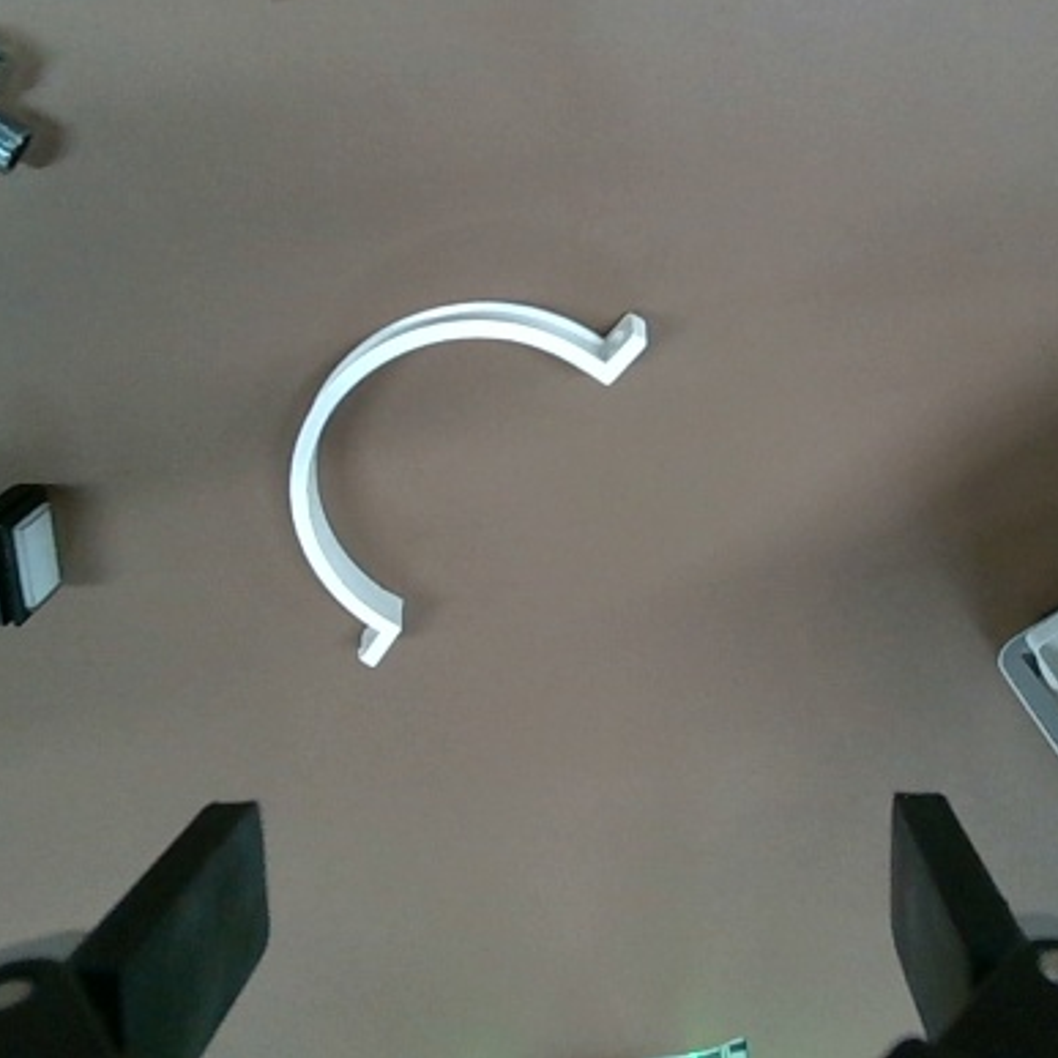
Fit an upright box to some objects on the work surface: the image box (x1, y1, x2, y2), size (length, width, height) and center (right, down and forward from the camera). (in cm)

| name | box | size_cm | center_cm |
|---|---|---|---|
| white curved plastic part | [290, 301, 648, 667] | [19.2, 9.1, 2.1] | [-4.3, -3.9, 45.1] |

